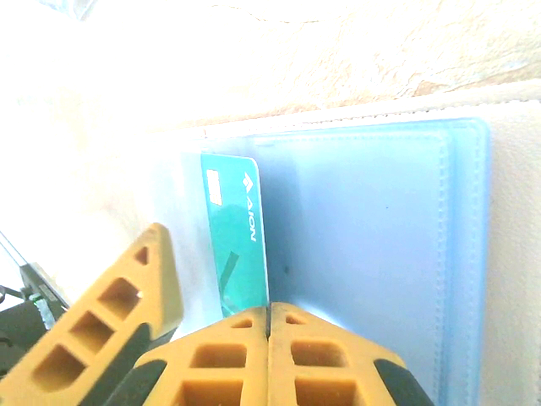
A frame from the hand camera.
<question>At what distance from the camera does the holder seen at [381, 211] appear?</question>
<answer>8.2 centimetres or so.</answer>
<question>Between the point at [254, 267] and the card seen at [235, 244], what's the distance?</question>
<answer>Approximately 1.0 centimetres.</answer>
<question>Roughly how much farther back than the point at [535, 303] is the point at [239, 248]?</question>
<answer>Something like 3.6 centimetres.</answer>
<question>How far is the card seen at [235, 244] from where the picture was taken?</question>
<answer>Maybe 10.4 centimetres.</answer>
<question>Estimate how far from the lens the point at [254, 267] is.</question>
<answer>It's roughly 9.9 centimetres from the lens.</answer>
